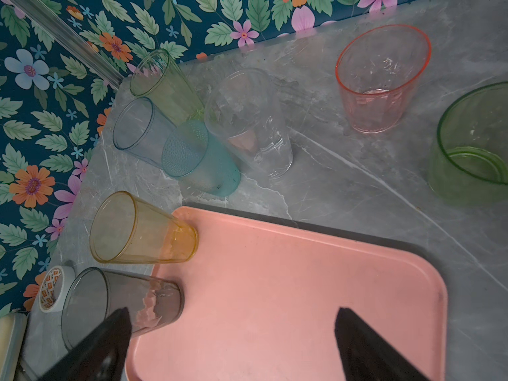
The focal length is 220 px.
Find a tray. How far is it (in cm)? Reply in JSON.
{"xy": [268, 279], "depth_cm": 30.2}
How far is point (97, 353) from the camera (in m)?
0.067
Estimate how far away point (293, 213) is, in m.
0.318
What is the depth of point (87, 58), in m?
0.663
